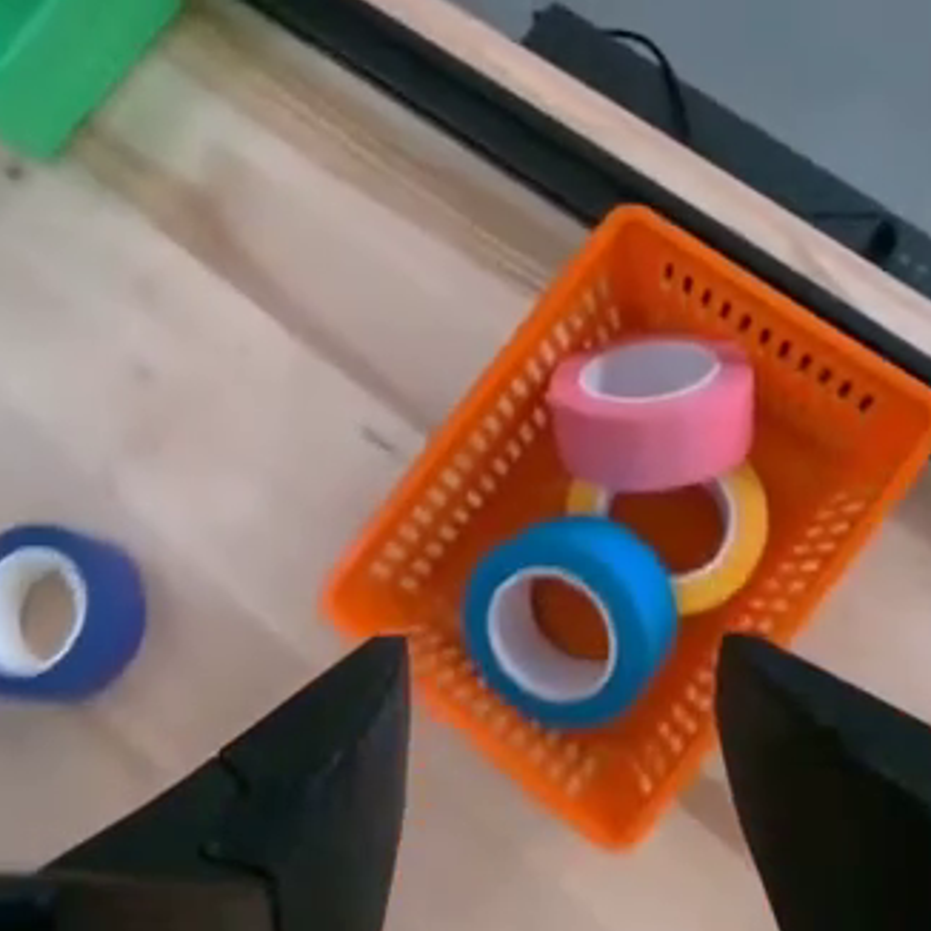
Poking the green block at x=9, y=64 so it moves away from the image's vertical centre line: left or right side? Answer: right
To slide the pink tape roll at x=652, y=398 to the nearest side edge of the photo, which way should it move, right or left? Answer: right
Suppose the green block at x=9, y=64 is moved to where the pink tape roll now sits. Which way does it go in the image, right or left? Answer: right
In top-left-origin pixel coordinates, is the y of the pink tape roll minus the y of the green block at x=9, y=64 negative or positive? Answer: positive
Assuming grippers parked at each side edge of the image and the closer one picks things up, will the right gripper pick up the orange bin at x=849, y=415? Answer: yes
